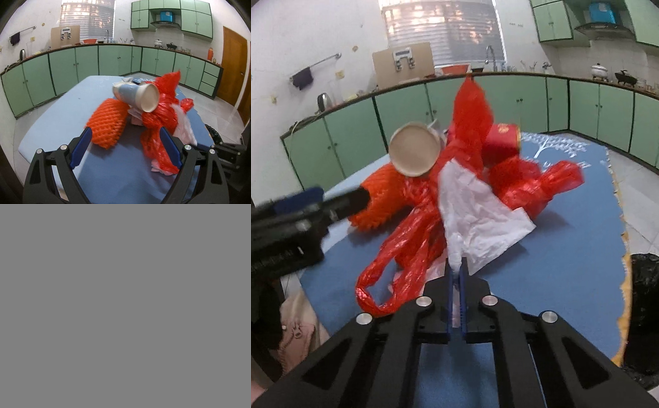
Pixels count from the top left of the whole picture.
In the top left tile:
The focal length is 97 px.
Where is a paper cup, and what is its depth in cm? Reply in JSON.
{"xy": [136, 95], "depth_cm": 16.0}
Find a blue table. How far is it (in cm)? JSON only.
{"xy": [51, 119], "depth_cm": 23.6}
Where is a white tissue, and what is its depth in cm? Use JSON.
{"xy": [185, 123], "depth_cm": 13.5}
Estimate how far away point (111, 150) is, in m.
0.176
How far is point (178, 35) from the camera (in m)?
1.915
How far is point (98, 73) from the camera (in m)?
1.719
